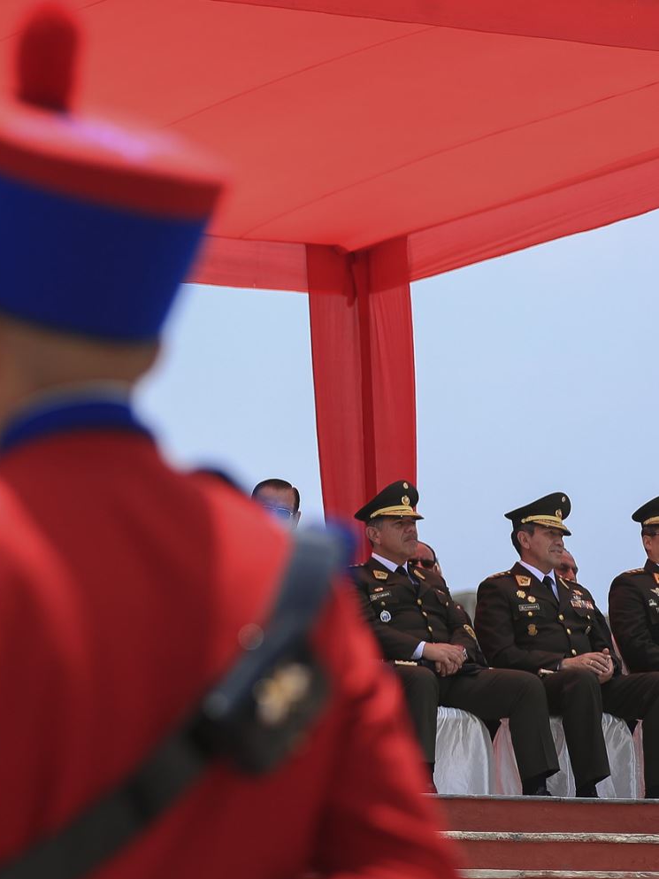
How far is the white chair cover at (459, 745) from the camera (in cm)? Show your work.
Endpoints: (463, 710), (462, 795)
Real span ≈ 29.7 cm
Apparent span = √((463 - 462)² + (795 - 710)²) = 85 px
Focal length ≈ 4200 px
Depth = focal length × real span / apparent span = 4200 × 29.7 / 85 = 1467.5 cm
